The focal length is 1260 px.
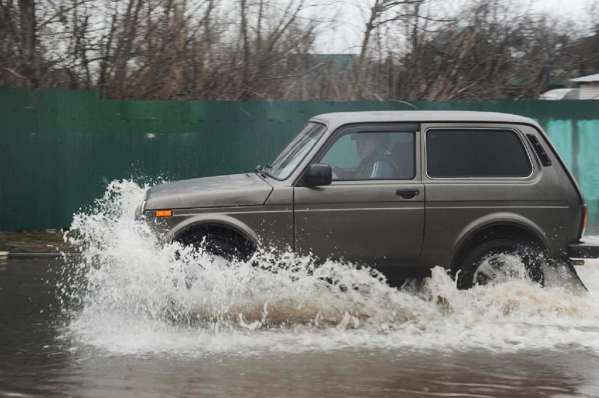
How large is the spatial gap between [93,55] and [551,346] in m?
14.6

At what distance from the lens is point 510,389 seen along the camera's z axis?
8.61 metres

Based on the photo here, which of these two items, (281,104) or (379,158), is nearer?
(379,158)

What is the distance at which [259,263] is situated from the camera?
11414 mm

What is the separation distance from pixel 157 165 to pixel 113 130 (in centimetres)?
96

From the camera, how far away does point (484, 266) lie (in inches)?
475

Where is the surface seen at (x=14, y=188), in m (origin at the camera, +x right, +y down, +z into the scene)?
(-4.69, -0.17, 20.67)

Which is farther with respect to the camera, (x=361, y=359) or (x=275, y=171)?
(x=275, y=171)

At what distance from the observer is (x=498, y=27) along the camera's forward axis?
2742 centimetres

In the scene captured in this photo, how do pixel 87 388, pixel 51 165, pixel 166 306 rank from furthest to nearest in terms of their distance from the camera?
pixel 51 165
pixel 166 306
pixel 87 388

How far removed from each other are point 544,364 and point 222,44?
16472 millimetres

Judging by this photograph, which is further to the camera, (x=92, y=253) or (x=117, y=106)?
(x=117, y=106)

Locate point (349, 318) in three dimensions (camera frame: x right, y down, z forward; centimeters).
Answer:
(47, 112, 1175)

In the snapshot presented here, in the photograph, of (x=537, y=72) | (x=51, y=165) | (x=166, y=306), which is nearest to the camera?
(x=166, y=306)

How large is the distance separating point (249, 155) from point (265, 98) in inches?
124

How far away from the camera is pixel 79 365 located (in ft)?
30.7

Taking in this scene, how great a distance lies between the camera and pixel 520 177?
1223 centimetres

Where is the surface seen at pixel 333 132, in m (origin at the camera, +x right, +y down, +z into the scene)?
(0.32, -0.64, 11.95)

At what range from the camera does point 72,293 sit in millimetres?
13781

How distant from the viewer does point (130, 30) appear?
23.5 meters

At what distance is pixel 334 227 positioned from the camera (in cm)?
1162

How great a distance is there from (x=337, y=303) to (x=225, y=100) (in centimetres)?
1212

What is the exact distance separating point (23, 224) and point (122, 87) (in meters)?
3.81
